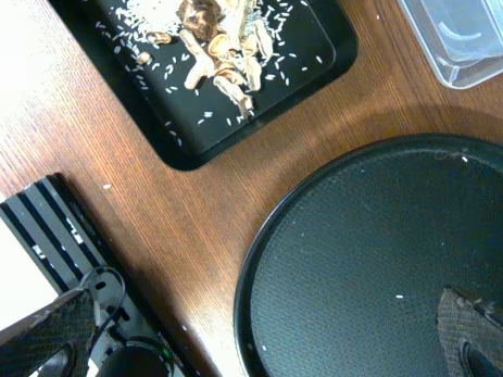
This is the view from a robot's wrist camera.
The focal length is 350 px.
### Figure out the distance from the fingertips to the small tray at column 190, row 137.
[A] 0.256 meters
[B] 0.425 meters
[A]

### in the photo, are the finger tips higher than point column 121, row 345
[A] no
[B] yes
[B]

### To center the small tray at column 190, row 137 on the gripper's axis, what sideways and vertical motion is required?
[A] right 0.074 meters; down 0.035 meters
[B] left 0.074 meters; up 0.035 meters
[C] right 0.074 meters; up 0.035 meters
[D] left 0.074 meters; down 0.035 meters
[D]

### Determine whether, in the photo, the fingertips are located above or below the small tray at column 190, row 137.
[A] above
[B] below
[B]

